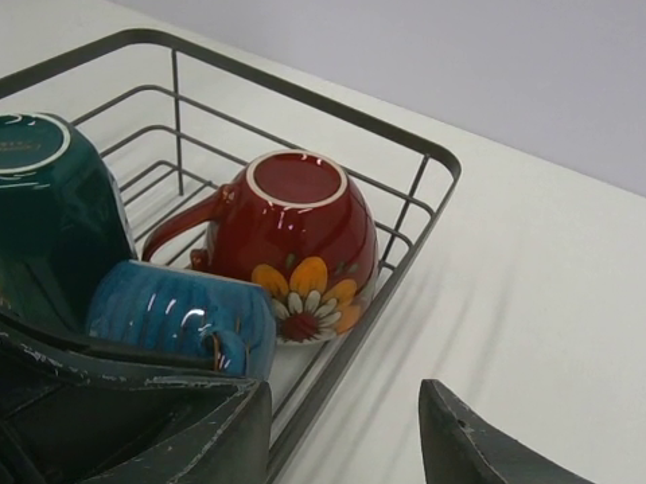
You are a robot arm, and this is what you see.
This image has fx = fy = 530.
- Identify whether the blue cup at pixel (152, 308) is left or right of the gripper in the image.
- That's left.
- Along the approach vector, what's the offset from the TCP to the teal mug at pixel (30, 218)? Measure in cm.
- Approximately 9.5 cm.
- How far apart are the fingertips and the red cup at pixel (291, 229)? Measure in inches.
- Distance is 5.9 in.
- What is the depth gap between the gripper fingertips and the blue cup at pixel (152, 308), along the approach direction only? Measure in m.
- The blue cup at pixel (152, 308) is 0.064 m ahead.
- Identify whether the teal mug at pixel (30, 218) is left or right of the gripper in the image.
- Left, that's it.
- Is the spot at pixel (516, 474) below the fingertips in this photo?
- Yes.
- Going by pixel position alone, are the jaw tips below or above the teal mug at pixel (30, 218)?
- The jaw tips appear below the teal mug at pixel (30, 218) in the image.
